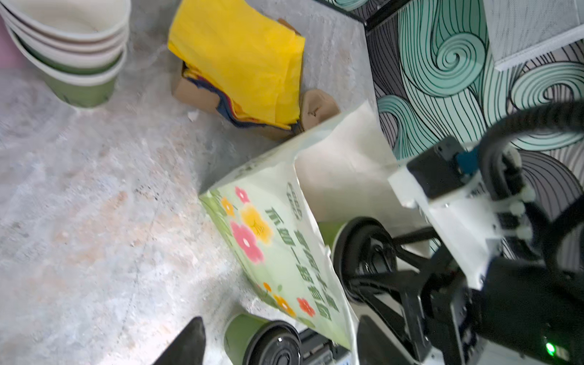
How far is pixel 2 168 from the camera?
0.850ft

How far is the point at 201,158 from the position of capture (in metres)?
0.399

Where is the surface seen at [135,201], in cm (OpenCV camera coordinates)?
(-22.2, 2.5, 33.3)

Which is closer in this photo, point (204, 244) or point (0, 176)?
point (0, 176)

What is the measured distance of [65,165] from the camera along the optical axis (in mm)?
292

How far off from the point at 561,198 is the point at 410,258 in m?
0.525

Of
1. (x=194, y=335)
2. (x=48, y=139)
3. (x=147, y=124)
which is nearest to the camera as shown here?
(x=194, y=335)

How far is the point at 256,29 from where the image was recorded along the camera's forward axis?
17.99 inches

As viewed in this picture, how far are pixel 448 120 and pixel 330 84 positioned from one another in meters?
0.345

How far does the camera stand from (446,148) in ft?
0.565

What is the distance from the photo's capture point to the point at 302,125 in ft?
1.526

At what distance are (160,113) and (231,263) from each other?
25.4 cm

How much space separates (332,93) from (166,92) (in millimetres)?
407

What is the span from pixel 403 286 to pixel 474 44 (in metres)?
0.699

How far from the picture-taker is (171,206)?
36.0 cm

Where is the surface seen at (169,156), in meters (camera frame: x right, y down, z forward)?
(-0.191, -0.037, 0.368)

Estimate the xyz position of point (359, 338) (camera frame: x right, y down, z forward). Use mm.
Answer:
(25, 56, 93)

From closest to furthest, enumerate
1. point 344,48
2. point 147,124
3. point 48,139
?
point 48,139 → point 147,124 → point 344,48

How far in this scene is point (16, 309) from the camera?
0.250 m

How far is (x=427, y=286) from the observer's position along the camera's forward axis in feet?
0.598

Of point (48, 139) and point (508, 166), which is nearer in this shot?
point (508, 166)

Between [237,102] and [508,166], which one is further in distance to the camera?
[237,102]

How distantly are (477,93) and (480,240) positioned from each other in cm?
62.1
